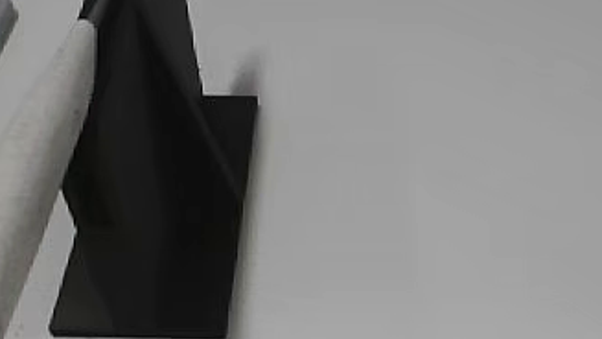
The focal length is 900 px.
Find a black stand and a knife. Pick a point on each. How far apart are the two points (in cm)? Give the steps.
Black stand: at (164, 146), depth ~ 39.0 cm
Knife: at (24, 183), depth ~ 25.0 cm
Difference in the image plane ~ 3.4 cm
Depth difference = 39.0 - 25.0 = 14.0 cm
Distance = sqrt(difference in the image plane**2 + depth difference**2) = sqrt(3.4**2 + 14.0**2) = 14.4 cm
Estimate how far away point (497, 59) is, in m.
0.500
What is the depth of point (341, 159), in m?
0.457
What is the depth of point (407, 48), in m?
0.509
